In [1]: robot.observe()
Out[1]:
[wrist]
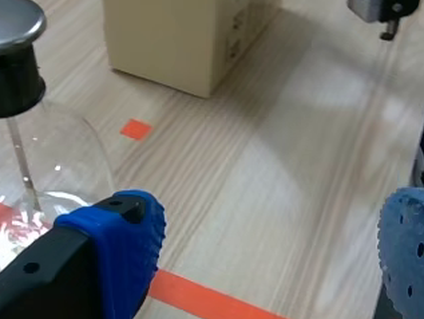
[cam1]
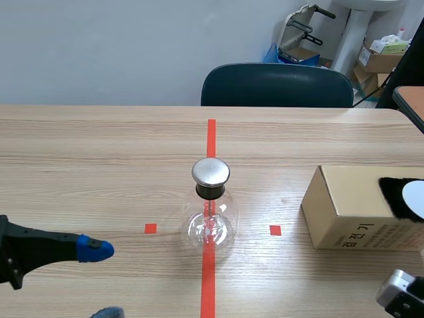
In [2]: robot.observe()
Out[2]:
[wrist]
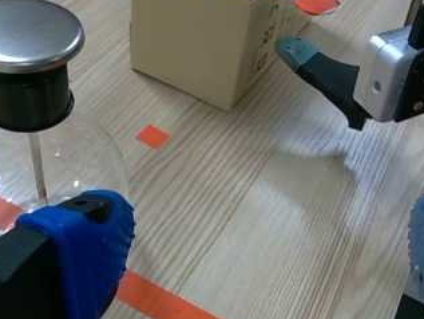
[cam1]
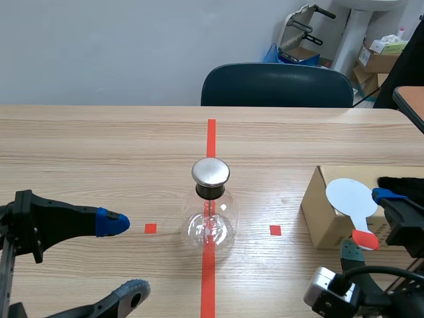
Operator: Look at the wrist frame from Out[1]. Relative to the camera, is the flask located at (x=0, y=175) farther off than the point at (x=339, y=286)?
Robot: no
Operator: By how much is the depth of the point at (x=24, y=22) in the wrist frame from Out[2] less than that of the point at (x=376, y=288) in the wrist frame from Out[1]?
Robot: 0.094 metres
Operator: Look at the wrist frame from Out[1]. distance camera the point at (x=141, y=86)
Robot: approximately 0.450 metres
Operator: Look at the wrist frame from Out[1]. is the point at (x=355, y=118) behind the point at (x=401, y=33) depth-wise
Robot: no
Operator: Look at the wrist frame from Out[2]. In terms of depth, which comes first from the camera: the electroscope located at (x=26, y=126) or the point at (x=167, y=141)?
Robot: the electroscope located at (x=26, y=126)
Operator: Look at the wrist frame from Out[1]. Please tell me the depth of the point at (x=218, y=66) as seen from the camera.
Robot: approximately 0.433 metres
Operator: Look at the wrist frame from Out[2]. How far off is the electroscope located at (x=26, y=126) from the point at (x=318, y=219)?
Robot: approximately 0.210 metres
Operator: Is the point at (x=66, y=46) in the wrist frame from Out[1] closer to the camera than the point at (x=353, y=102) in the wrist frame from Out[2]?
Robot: no
